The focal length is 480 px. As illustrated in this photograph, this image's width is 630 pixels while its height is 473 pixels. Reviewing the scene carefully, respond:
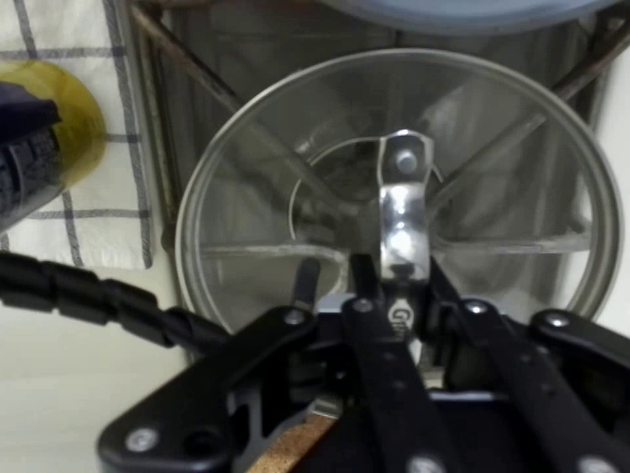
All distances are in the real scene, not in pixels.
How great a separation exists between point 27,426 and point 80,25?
0.836 feet

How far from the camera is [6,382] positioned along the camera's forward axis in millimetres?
296

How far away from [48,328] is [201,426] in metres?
0.239

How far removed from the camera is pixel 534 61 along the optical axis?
0.785ft

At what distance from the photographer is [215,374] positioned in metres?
0.098

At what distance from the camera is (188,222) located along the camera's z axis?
0.627 ft

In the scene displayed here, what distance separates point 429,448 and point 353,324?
5.0cm

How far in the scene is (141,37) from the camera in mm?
210

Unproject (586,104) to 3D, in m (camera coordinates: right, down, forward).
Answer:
(0.130, -0.063, 0.236)

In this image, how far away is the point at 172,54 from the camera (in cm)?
18.8

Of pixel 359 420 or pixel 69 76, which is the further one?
pixel 69 76

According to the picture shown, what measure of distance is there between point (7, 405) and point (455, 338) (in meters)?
0.307

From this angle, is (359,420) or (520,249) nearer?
(359,420)

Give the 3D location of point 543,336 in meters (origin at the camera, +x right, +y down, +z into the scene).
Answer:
(0.055, 0.024, 0.117)

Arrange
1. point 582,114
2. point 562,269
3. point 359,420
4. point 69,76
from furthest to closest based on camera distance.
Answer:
1. point 562,269
2. point 582,114
3. point 69,76
4. point 359,420

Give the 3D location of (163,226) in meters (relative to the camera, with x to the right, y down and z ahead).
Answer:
(-0.080, -0.005, 0.252)

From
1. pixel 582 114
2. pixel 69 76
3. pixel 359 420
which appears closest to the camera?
pixel 359 420

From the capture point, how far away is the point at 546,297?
283mm

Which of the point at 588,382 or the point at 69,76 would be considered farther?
the point at 69,76

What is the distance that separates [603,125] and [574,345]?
173 mm

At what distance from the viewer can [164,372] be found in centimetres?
29.8

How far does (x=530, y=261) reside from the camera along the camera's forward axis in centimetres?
27.2

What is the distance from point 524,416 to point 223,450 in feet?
0.171
